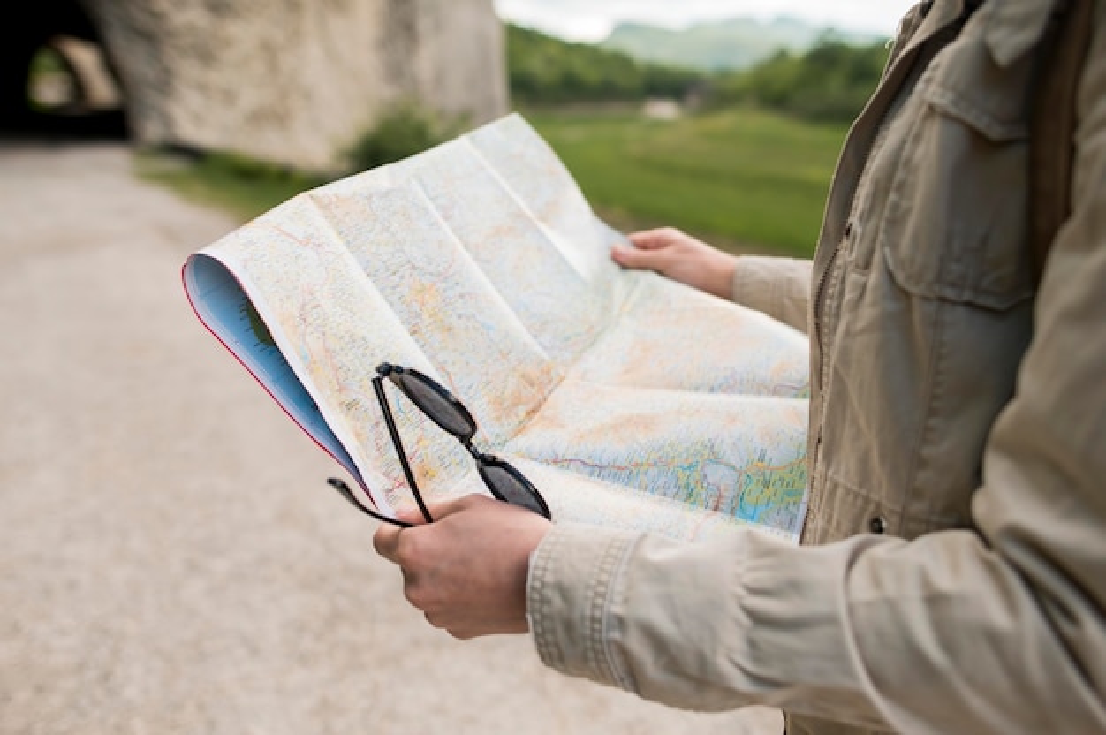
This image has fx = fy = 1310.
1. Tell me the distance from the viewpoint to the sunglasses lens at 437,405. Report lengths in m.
Roughly 0.798 metres
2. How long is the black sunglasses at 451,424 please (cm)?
Roughly 13.4 centimetres
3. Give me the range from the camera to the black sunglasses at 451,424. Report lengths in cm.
Roughly 79.6 centimetres
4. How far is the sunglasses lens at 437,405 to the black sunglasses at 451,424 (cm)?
Roughly 1.5 centimetres
